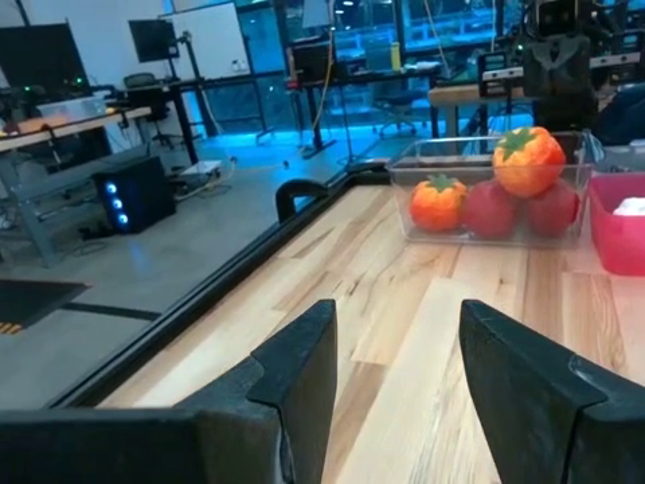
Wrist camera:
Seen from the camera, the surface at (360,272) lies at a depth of 51 centimetres.
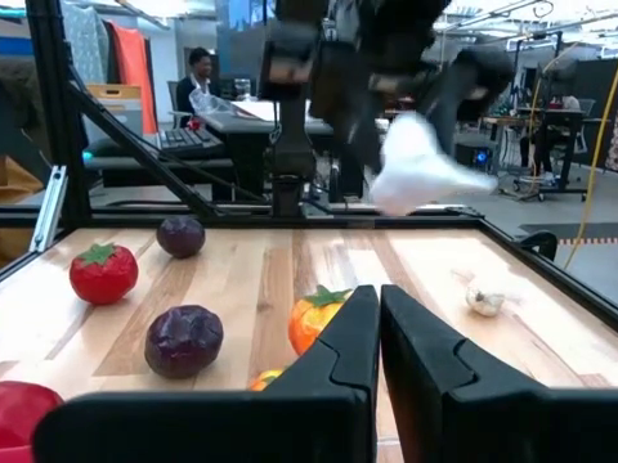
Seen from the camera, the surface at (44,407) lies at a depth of 26 centimetres.
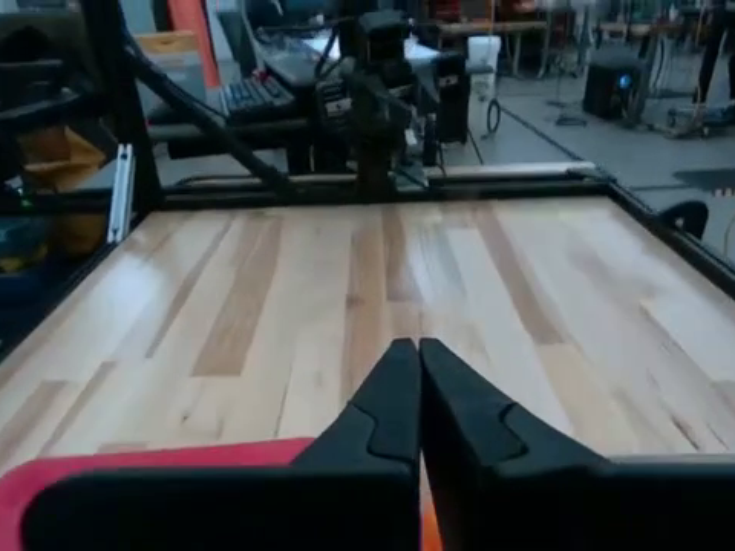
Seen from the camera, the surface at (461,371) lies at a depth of 9 centimetres.
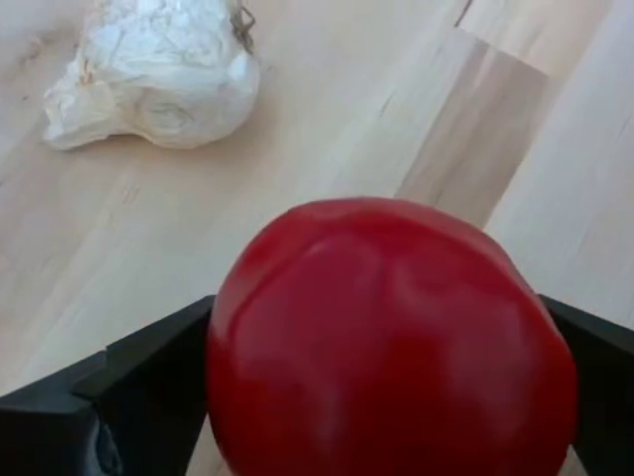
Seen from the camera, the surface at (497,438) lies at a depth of 7 centimetres.
